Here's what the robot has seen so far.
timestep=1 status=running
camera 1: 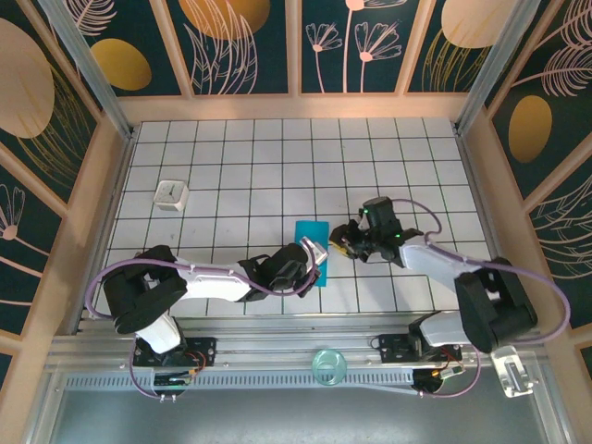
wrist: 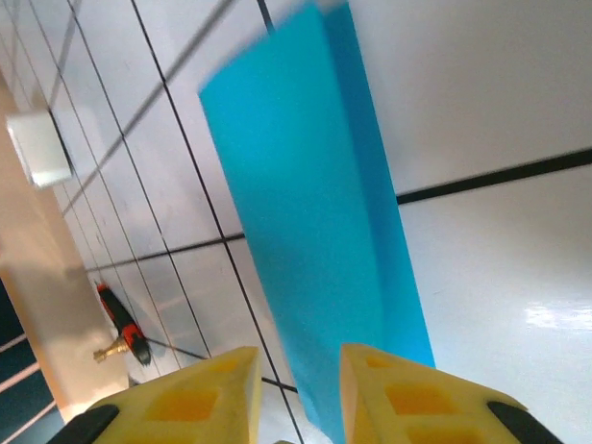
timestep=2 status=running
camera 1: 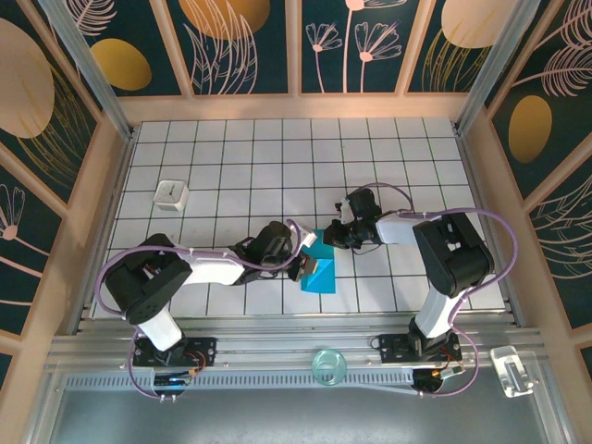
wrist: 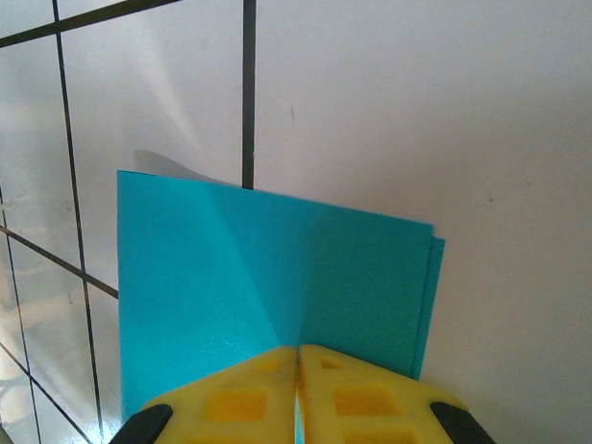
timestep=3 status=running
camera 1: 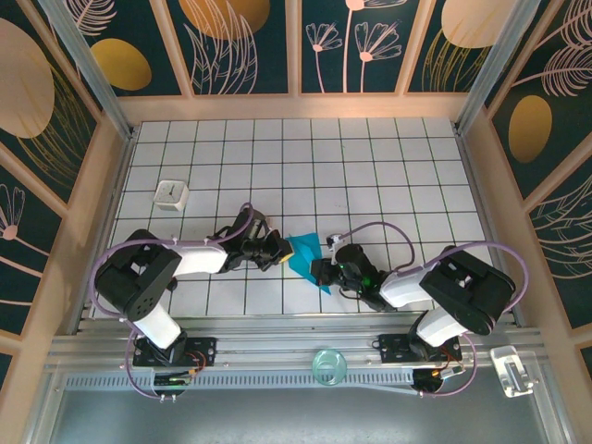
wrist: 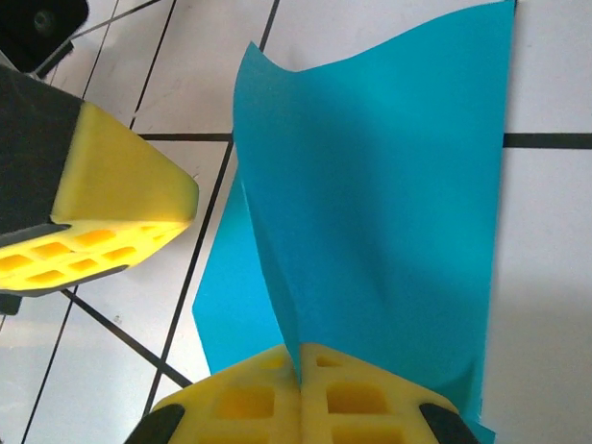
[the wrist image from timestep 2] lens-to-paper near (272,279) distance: 9.5 centimeters
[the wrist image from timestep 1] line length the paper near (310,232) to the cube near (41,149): 42.1 centimeters
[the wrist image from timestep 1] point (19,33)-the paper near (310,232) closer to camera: The paper near (310,232)
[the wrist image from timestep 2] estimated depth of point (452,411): 6.1 centimeters
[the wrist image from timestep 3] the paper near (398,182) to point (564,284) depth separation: 2.6 centimeters
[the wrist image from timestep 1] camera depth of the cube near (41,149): 43.7 centimeters
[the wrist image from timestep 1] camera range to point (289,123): 14.8 centimeters
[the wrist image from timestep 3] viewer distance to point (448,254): 9.4 centimeters
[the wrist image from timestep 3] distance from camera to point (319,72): 13.6 centimeters
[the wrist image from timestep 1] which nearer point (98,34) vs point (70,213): Point (98,34)
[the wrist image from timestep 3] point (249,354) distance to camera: 12.5 centimeters
